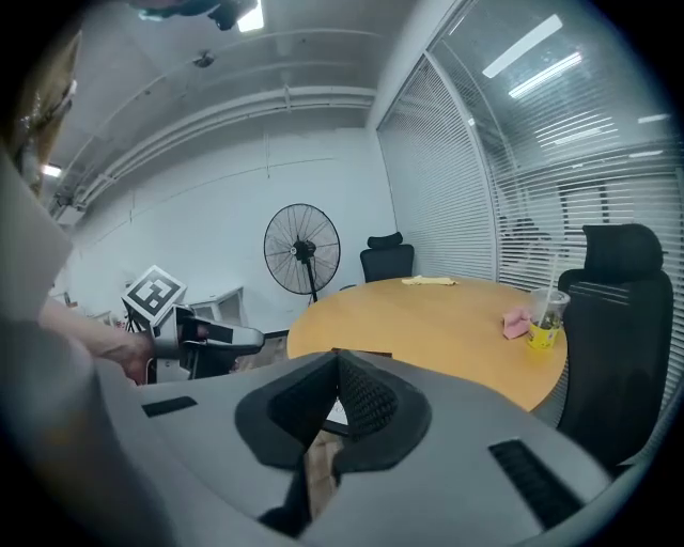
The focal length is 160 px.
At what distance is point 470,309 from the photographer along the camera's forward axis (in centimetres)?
47.7

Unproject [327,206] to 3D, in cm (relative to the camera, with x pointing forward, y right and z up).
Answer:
(184.8, -16.1, 76.0)

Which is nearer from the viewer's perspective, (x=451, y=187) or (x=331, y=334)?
(x=331, y=334)

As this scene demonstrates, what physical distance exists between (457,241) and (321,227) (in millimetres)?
1064

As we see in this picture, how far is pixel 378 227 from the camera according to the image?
1.88 metres

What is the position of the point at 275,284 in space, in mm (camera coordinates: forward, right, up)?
(1881, -801, -176)

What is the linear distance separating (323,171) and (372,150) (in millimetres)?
700

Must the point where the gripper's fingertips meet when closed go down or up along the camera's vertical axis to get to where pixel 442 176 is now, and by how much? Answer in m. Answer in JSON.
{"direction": "up", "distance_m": 0.715}

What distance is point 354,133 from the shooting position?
179.5 cm

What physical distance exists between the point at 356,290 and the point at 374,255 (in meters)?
0.71

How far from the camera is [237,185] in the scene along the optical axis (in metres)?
1.69

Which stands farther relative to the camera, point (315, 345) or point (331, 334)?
point (331, 334)

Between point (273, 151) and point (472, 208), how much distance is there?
223.2 centimetres

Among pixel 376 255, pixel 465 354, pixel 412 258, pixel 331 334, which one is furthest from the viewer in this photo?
pixel 376 255

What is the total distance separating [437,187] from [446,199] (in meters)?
0.12

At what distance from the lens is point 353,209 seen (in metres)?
1.86

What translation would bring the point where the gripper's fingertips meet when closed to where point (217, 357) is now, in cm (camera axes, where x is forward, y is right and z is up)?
(6.8, -16.3, -6.7)

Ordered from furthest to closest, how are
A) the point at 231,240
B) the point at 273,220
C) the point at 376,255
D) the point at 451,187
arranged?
the point at 231,240, the point at 376,255, the point at 273,220, the point at 451,187

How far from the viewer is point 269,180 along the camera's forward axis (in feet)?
5.72

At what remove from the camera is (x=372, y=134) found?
1.69 meters

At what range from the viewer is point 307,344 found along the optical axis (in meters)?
0.46

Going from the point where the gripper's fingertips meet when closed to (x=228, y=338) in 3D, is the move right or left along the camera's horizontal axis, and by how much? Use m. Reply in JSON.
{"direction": "left", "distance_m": 0.147}

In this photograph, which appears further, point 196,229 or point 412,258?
point 196,229

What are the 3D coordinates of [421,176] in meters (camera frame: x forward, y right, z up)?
(1.152, 0.669, 0.778)

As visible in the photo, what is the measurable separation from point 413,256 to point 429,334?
1150 mm

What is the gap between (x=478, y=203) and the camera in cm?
73.1

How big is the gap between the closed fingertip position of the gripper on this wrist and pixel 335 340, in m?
0.39
